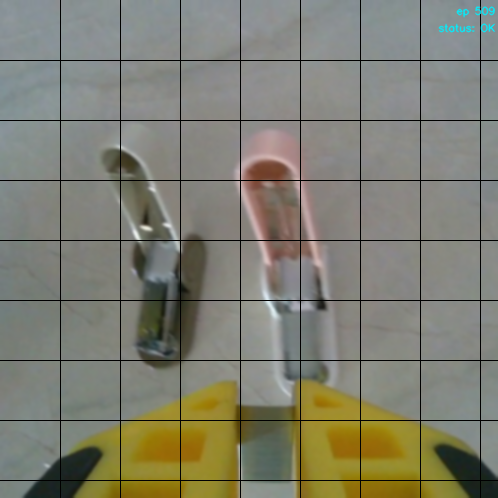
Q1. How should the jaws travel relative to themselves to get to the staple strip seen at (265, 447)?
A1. Right 0.0 cm, down 1.1 cm, back 0.3 cm

